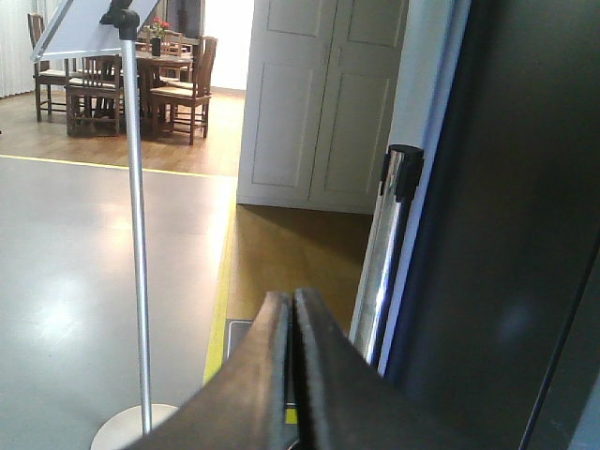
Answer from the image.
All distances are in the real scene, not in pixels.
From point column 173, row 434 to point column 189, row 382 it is 152.1 cm.
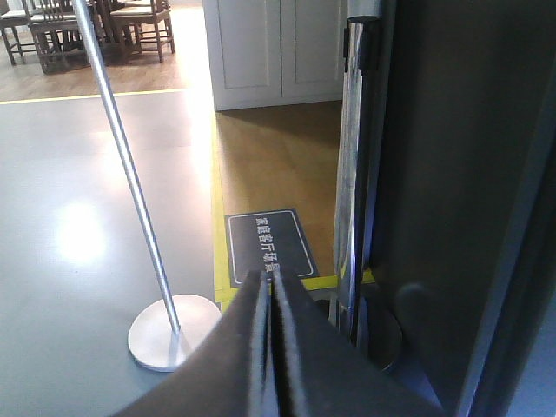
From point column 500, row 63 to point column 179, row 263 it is 124.2 cm.
